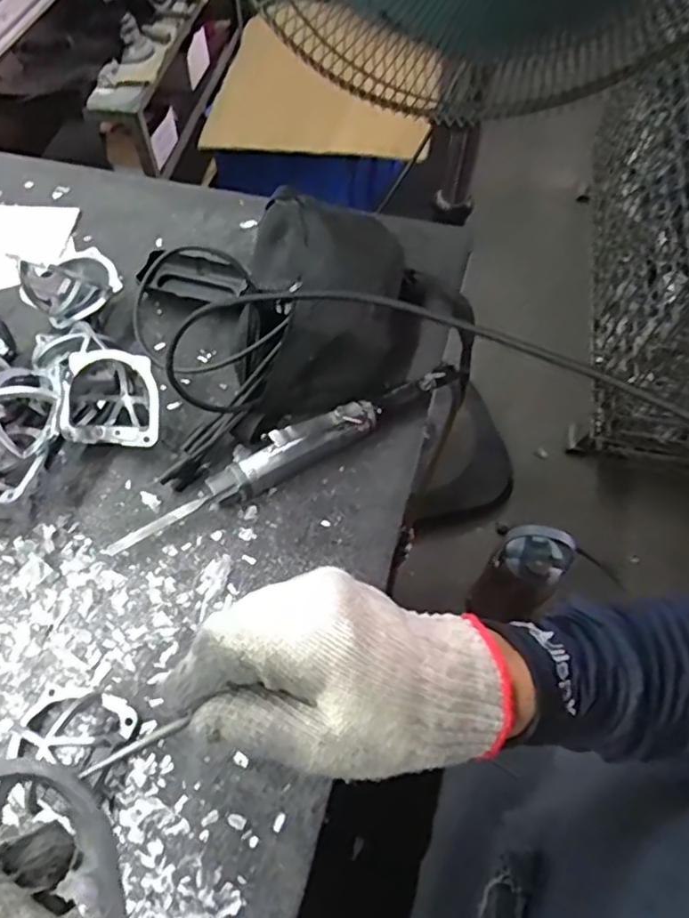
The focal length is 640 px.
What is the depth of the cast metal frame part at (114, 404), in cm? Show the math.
Opposite edges: (61, 398), (159, 398)
Real size across the line of sight ≈ 8.6 cm
Size in the image = 159 - 61 = 98 px
Depth = focal length * real size / size in the image = 640 * 8.6 / 98 = 56.2 cm
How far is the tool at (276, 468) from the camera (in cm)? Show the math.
Opposite edges: (102, 553), (442, 366)
Real size across the line of sight ≈ 32.4 cm
Size in the image = sqrt((442 - 102)^2 + (553 - 366)^2) = 388 px
Depth = focal length * real size / size in the image = 640 * 32.4 / 388 = 53.4 cm
